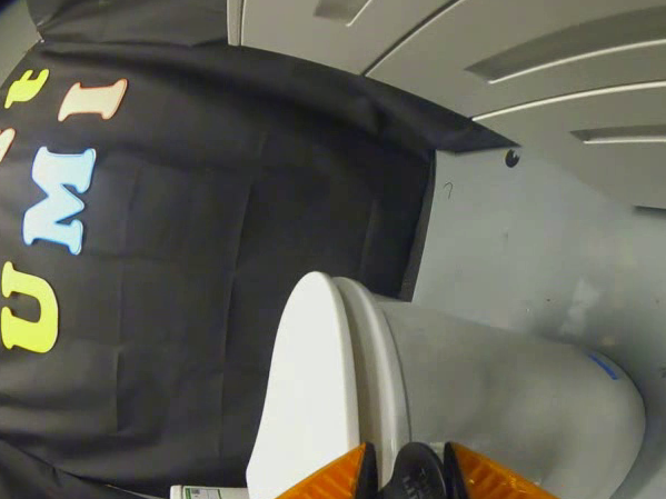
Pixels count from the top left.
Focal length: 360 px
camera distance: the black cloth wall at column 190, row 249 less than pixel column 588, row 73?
No.

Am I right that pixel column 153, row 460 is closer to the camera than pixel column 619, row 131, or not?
No.

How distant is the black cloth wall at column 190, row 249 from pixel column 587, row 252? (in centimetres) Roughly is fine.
Around 100 centimeters.

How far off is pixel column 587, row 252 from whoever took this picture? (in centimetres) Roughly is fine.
Around 47 centimeters.

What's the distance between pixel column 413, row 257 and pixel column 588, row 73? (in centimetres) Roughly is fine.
Around 99 centimeters.

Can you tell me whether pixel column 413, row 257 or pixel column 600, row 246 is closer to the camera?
Pixel column 600, row 246.

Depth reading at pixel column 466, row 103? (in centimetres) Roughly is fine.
Around 29 centimeters.

